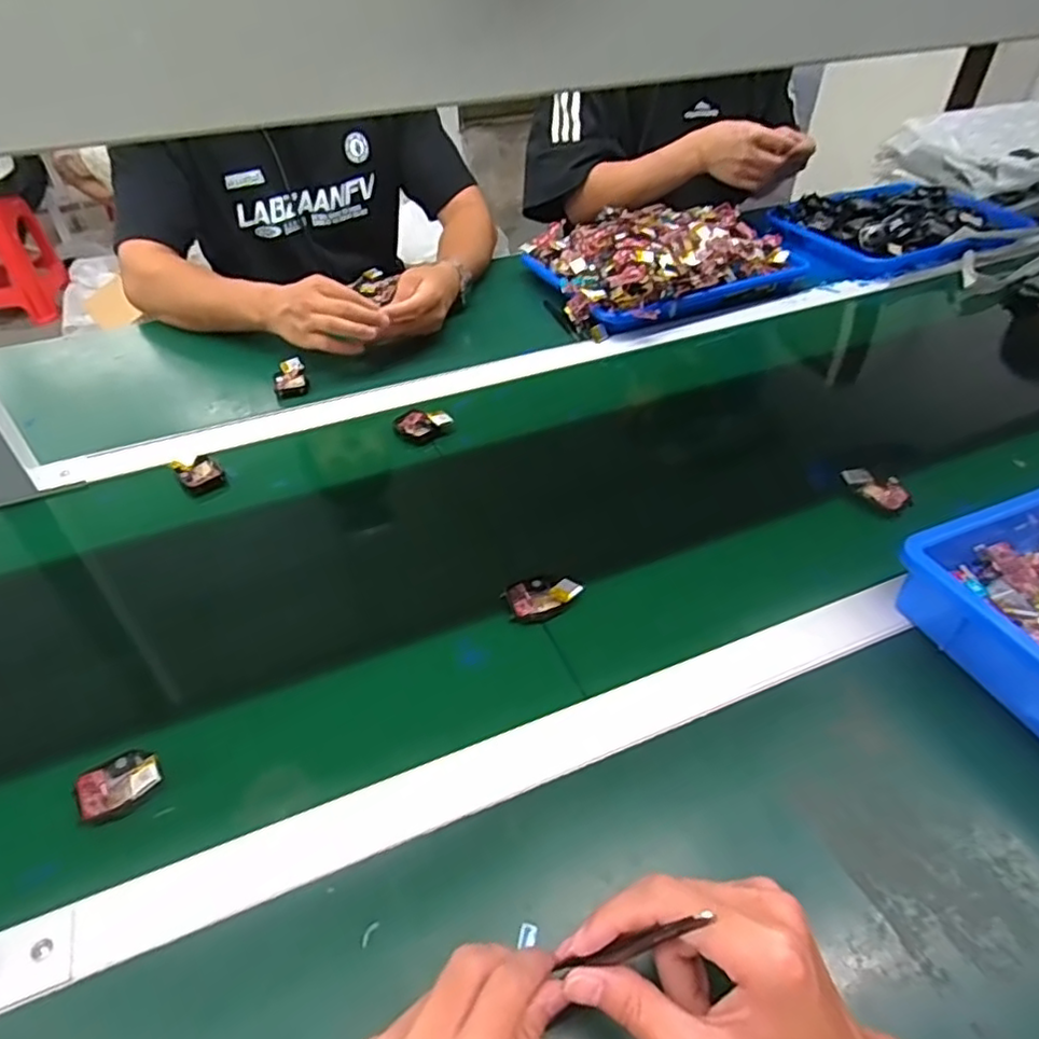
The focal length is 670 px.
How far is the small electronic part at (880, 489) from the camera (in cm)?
61.3
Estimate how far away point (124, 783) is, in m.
0.416
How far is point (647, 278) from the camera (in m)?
0.876
